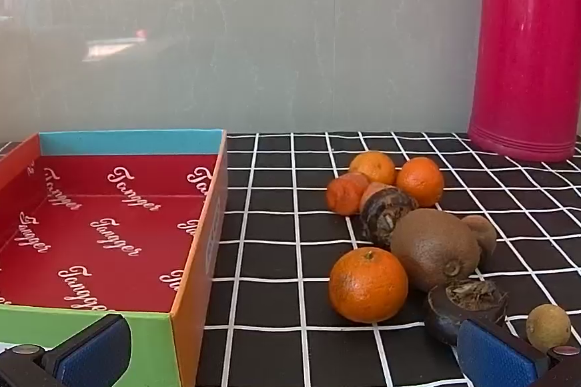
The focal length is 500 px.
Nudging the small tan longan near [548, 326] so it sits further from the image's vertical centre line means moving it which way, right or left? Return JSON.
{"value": "right"}
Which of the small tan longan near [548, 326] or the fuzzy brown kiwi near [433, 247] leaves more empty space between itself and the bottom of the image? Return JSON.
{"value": "the fuzzy brown kiwi"}
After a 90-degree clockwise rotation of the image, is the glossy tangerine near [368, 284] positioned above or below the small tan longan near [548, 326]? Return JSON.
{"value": "above"}
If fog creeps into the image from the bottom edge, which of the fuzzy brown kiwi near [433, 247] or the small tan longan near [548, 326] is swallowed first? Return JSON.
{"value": "the small tan longan"}
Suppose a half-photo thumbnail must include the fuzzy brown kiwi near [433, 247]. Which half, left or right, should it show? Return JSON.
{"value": "right"}
